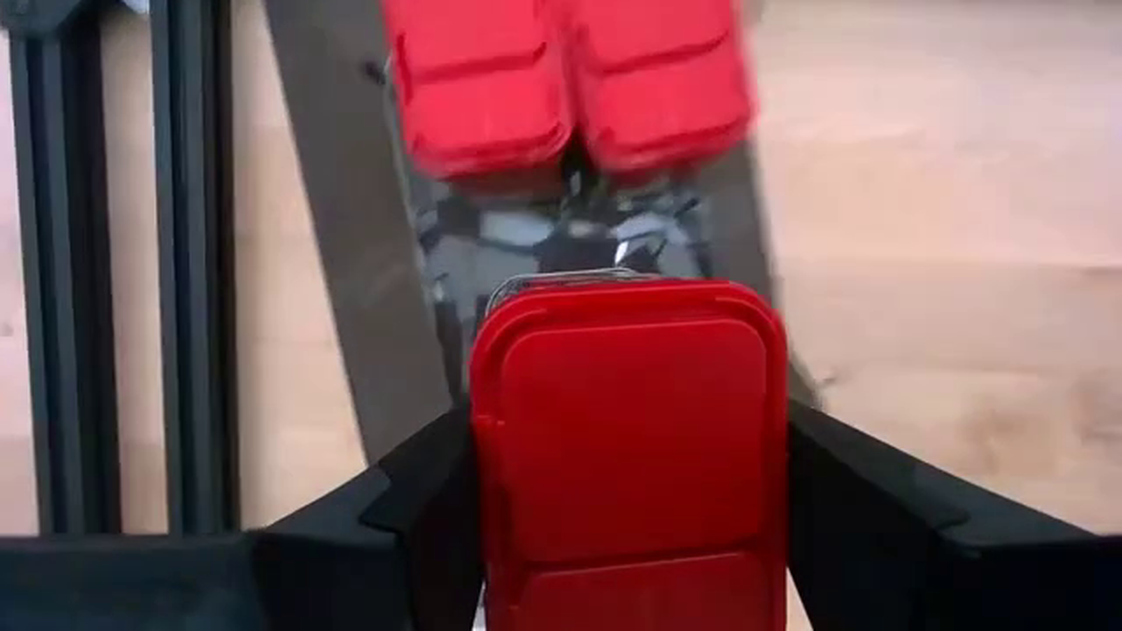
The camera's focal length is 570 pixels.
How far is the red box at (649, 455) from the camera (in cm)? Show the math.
Actual size ≈ 4.6 cm
Edges: (481, 455), (784, 455)
Size in the image = 784 − 481 = 303 px
Depth = focal length × actual size ÷ size in the image = 570 × 4.6 ÷ 303 = 8.7 cm
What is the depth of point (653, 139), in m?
0.155
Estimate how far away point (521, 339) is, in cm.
8.1
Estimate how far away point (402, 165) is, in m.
0.235
